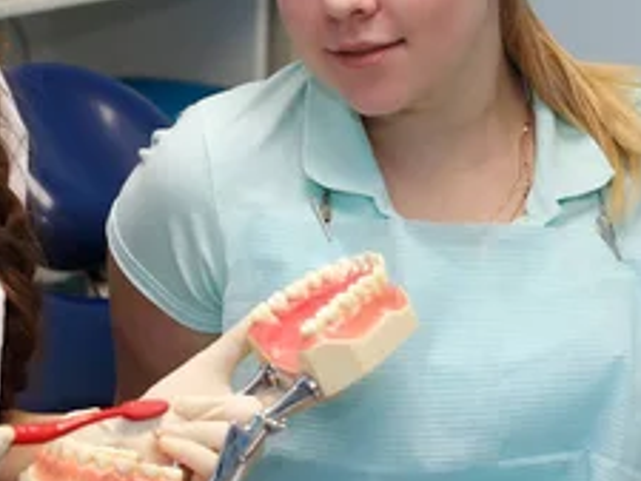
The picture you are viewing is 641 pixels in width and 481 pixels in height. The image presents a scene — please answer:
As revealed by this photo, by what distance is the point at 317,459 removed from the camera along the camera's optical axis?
5.17ft

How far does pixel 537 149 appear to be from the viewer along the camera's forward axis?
1674mm

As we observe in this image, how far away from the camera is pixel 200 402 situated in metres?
1.41

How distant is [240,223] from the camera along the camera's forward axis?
5.30ft

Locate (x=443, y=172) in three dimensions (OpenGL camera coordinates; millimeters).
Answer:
(96, 53, -1661)

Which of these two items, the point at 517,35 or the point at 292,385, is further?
the point at 517,35

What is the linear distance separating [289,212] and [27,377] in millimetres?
281

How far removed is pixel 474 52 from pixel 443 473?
12.9 inches

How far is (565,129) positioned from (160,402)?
451 millimetres

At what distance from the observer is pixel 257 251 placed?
1603 mm

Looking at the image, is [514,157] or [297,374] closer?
[297,374]

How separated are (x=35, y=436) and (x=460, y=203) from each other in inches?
17.1

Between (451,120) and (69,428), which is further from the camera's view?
(451,120)

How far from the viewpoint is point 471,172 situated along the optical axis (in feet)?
5.47

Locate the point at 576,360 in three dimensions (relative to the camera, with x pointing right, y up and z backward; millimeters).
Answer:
(189, -88, -1570)

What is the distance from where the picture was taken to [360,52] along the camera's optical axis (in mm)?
1581

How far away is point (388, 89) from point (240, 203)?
145mm

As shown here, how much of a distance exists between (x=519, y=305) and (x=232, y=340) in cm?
24

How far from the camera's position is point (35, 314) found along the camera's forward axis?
1661 mm

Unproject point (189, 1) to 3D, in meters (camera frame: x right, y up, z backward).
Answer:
(-0.19, 0.35, -3.14)

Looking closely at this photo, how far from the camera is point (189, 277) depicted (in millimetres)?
1631
